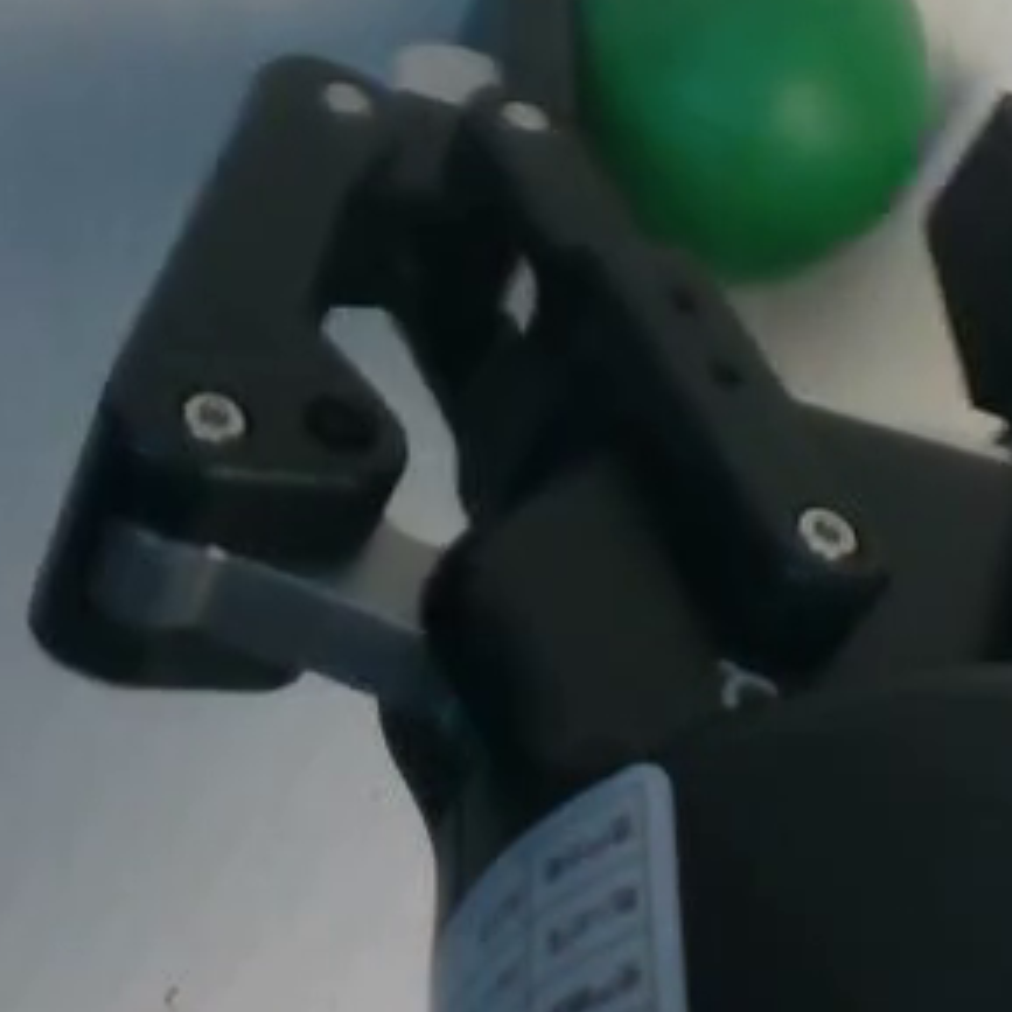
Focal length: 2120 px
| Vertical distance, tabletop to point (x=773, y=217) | 4 cm |
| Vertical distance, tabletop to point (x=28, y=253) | 0 cm |
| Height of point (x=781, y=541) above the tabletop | 13 cm |
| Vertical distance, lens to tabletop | 23 cm |
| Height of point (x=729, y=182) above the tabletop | 4 cm |
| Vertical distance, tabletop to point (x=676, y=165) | 4 cm |
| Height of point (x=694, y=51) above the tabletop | 4 cm |
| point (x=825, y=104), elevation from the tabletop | 4 cm |
